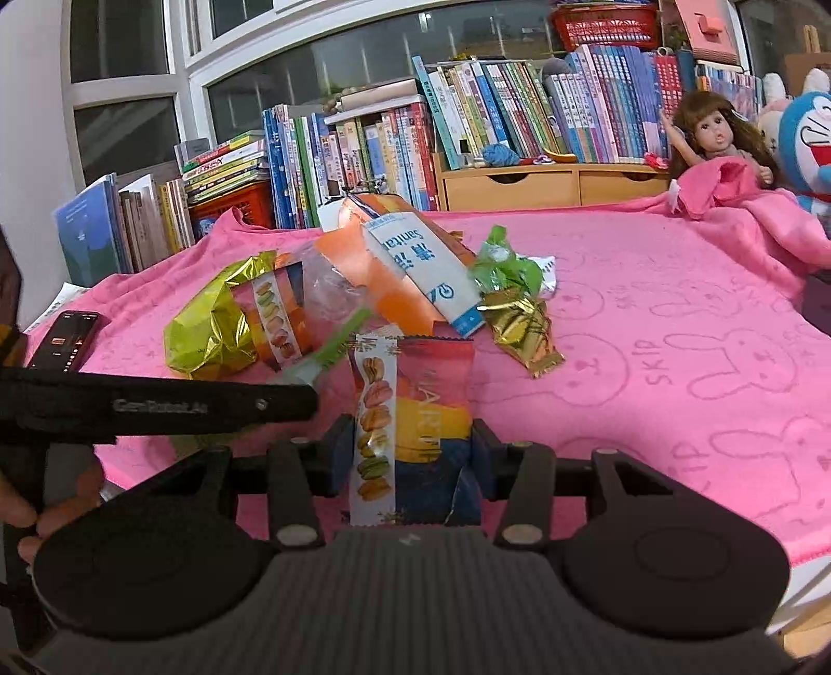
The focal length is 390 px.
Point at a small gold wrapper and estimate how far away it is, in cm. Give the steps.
Pixel: (518, 320)
Opposite edges: (496, 343), (548, 317)
Size in the image = √((548 - 496)² + (343 - 317)²) = 58 px
Physical size ≈ 3.8 cm
Depth = focal length × physical size / size in the image = 390 × 3.8 / 58 = 25.6 cm
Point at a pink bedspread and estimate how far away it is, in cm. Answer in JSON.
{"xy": [694, 368], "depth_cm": 19.4}
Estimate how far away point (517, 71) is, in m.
0.594
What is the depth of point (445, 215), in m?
0.679
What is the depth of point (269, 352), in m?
0.265
